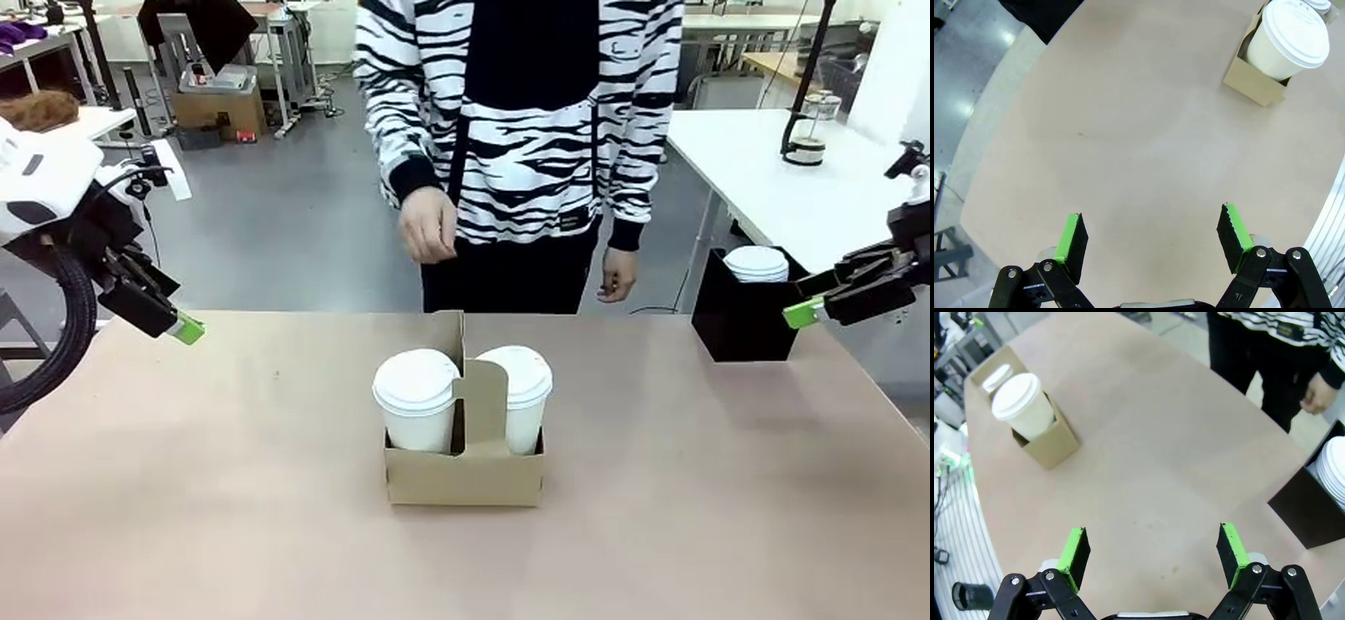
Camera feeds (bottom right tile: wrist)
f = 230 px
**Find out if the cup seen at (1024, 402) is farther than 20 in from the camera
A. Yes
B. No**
B.

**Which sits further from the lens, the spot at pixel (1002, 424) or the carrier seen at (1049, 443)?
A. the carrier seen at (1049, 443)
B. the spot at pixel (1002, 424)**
B.

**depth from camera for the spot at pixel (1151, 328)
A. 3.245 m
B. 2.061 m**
B.

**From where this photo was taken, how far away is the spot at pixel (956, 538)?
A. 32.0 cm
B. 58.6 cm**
B.

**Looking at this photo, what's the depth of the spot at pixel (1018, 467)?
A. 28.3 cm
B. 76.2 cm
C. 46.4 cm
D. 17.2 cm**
C.

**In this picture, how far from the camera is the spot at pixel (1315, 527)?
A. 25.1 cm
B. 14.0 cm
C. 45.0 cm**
A.

